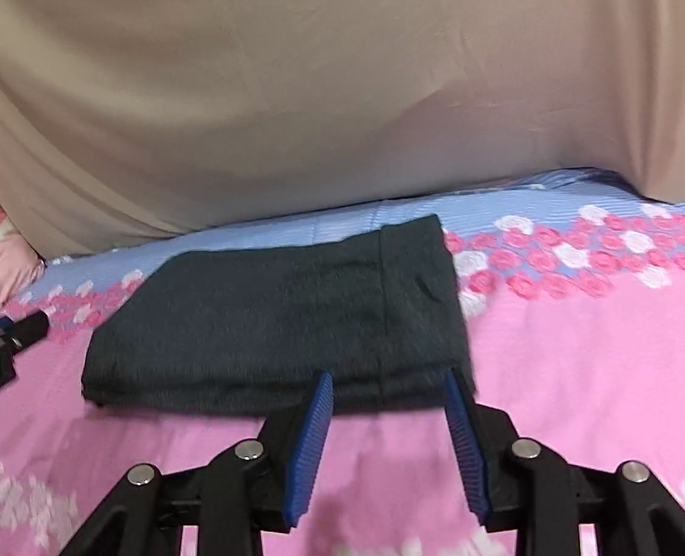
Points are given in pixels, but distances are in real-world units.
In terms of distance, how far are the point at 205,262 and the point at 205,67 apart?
0.630ft

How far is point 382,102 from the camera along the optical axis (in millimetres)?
316

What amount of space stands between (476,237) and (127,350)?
336mm

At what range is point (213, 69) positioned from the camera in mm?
292

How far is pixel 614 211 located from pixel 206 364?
0.441 metres

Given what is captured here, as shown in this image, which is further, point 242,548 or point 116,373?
point 116,373

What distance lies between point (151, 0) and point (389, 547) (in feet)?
1.455

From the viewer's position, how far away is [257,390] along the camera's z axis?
0.755 ft

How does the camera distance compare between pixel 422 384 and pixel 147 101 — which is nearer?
pixel 422 384

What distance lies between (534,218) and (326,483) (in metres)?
0.331

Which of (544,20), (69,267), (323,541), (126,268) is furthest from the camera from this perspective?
(69,267)

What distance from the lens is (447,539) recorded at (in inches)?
6.07

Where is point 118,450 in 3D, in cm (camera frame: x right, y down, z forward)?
(-18.1, 13.3, 23.5)

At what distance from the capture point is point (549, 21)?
24.8 cm

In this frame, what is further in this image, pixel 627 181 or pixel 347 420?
pixel 627 181

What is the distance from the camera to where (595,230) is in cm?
33.1

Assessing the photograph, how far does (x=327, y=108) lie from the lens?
32.2 centimetres

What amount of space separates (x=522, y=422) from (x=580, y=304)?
12.7cm

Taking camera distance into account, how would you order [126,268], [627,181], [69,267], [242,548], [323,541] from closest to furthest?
[242,548], [323,541], [627,181], [126,268], [69,267]

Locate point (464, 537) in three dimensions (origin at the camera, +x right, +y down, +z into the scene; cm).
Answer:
(5.9, 13.6, 15.3)

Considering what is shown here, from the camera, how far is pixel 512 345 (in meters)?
0.252

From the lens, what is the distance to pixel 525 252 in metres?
0.326

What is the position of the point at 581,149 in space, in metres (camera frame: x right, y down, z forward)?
(0.284, -0.159, 0.368)
